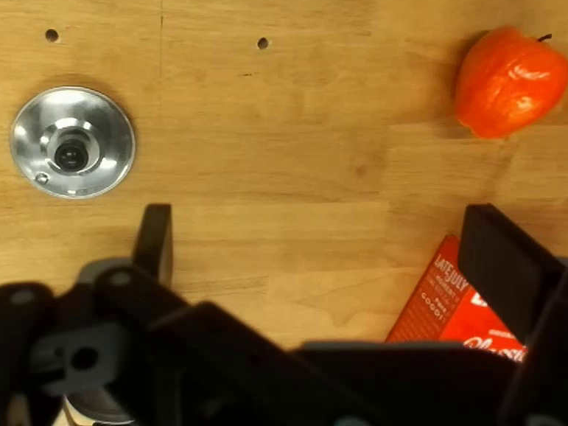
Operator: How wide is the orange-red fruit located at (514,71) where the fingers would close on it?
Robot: Maybe 7.3 cm.
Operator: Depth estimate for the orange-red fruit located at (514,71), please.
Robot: Approximately 40.0 cm.
